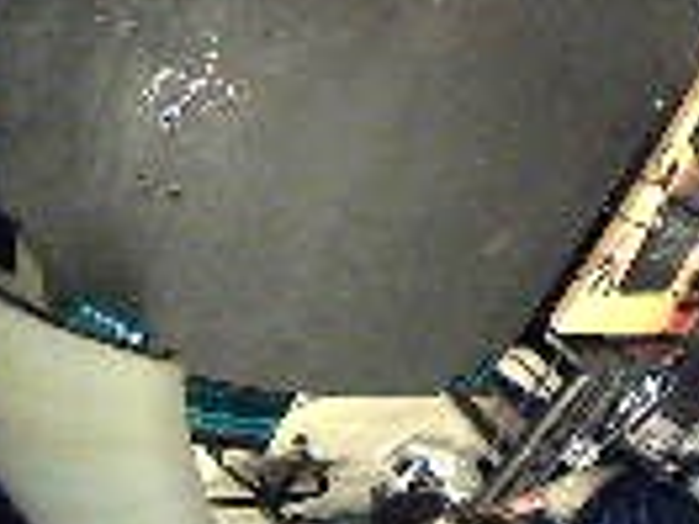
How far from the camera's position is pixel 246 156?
34.4cm

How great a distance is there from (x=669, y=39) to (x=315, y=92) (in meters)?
0.536

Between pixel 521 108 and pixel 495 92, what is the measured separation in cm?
4.6

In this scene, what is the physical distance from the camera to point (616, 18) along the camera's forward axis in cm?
35.6

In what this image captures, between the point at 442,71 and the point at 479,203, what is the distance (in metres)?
0.171

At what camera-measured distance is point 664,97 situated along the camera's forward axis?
47.1 cm

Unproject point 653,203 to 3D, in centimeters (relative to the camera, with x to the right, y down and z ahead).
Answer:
(57.4, -6.9, 64.3)

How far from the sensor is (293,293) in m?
0.439

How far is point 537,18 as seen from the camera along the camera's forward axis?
33.3 cm

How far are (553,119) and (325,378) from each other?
415 millimetres

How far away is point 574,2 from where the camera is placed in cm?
32.9

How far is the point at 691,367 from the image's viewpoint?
7.170 feet

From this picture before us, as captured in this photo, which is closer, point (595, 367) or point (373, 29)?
point (373, 29)

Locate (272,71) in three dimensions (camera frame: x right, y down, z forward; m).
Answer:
(-0.068, -0.134, 0.307)

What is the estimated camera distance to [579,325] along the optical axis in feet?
2.547

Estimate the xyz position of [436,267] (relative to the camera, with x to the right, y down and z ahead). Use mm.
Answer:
(98, 7, 489)

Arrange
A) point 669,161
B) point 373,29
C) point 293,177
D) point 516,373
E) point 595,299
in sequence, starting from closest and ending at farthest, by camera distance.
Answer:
point 373,29, point 293,177, point 669,161, point 595,299, point 516,373

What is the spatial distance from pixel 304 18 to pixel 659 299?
1.145 metres

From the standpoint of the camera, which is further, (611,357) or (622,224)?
(611,357)

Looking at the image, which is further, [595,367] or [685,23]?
[595,367]

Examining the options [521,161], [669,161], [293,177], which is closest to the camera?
[293,177]

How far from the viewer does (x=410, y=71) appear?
0.335m

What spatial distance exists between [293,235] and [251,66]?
154 mm
